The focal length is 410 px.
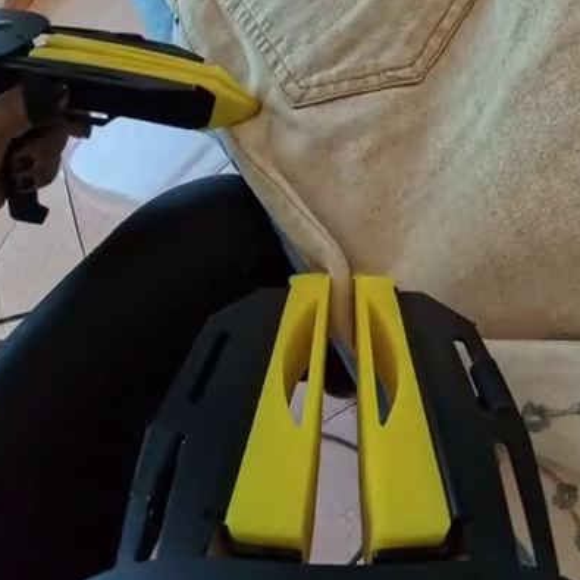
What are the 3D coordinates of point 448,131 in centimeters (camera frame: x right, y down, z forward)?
(7.7, -7.9, 18.6)

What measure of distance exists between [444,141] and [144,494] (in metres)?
0.19

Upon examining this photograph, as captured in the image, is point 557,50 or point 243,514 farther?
point 557,50

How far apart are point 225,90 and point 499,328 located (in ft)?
0.62

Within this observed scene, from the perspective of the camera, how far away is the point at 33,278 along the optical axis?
1.43 meters

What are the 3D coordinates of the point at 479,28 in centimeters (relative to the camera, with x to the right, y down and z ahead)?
(9.6, -13.9, 17.7)

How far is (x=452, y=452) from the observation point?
2.67 inches

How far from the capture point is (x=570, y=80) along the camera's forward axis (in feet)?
0.44

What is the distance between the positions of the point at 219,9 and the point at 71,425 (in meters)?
0.30

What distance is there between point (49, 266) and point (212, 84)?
1.45 meters

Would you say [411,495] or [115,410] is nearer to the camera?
[411,495]

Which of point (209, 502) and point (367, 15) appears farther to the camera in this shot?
point (367, 15)

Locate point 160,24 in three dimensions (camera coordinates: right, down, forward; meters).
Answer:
(-0.138, -0.268, 0.362)

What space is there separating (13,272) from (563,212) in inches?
73.48

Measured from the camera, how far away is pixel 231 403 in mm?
80

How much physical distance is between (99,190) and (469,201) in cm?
138.8

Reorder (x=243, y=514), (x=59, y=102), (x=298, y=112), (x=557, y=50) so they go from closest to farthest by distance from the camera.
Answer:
(x=243, y=514) < (x=557, y=50) < (x=59, y=102) < (x=298, y=112)

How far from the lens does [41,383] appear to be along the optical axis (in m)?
0.23

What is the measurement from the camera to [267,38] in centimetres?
23.8

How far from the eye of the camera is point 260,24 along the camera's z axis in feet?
0.79

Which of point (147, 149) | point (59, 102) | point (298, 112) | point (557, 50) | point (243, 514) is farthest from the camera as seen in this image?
point (147, 149)

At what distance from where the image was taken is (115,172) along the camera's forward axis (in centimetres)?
129.0

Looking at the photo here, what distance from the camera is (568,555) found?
5.72 inches
